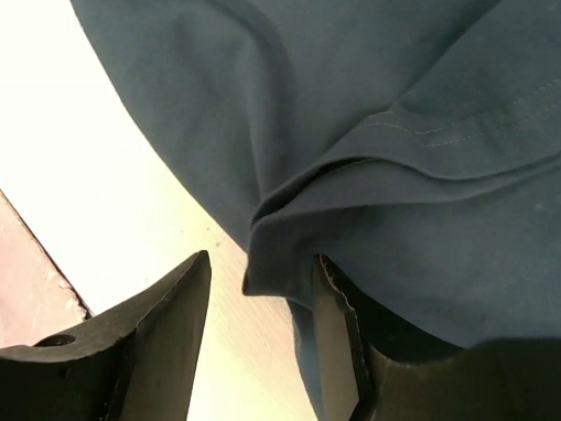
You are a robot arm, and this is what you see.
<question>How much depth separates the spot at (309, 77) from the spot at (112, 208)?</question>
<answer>0.090 m</answer>
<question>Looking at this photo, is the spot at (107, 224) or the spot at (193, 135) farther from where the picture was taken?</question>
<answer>the spot at (107, 224)</answer>
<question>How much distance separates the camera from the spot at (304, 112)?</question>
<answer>0.164 m</answer>
